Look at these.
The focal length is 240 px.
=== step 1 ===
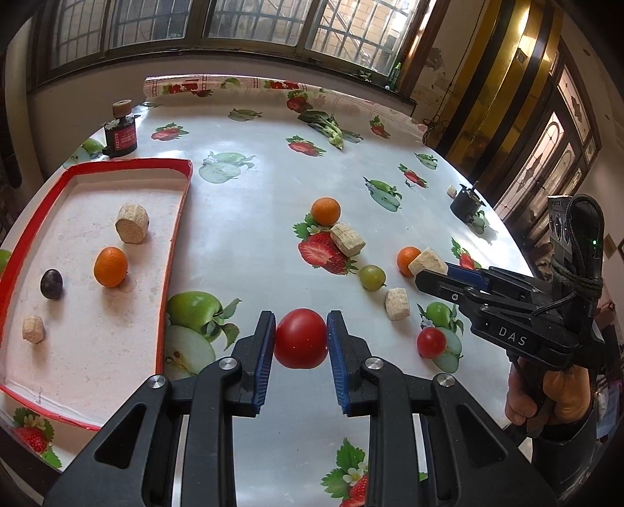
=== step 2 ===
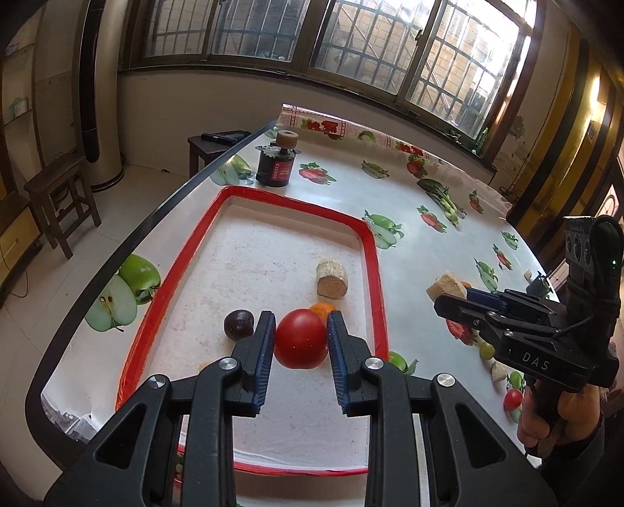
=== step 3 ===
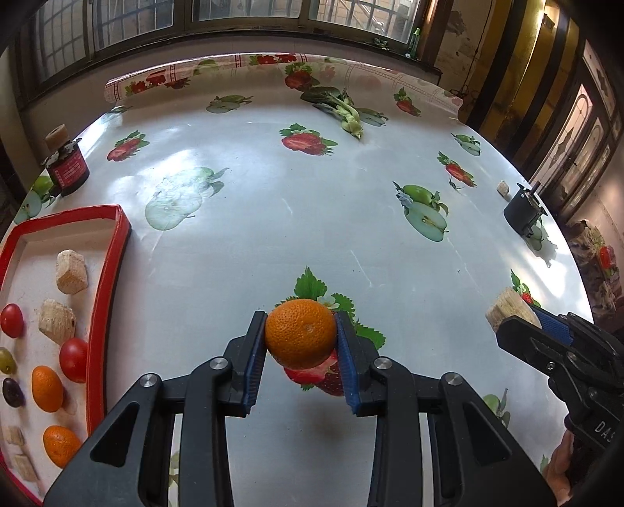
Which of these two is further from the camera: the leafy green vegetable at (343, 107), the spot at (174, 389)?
leafy green vegetable at (343, 107)
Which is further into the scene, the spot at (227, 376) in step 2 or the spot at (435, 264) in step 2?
spot at (435, 264) in step 2
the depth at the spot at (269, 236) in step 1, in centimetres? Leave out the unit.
25.8
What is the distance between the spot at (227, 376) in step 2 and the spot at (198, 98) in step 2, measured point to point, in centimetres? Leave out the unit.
167.7
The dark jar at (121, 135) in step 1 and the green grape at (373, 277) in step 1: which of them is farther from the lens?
dark jar
